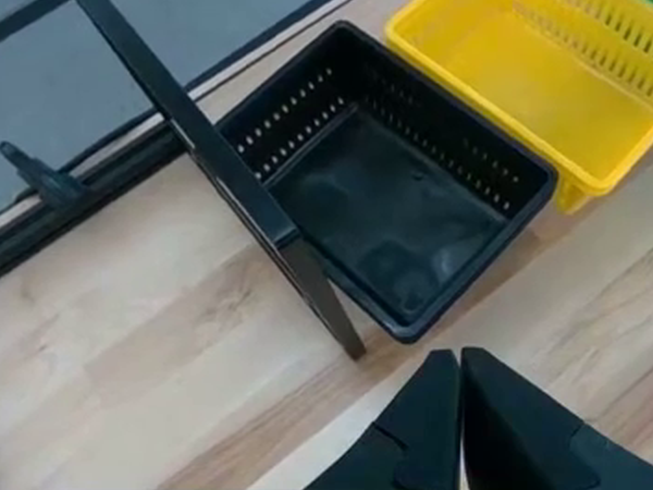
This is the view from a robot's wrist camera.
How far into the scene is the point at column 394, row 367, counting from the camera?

37.3 cm.

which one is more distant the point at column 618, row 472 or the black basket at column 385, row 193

The black basket at column 385, row 193.

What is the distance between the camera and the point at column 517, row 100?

40.6 cm.

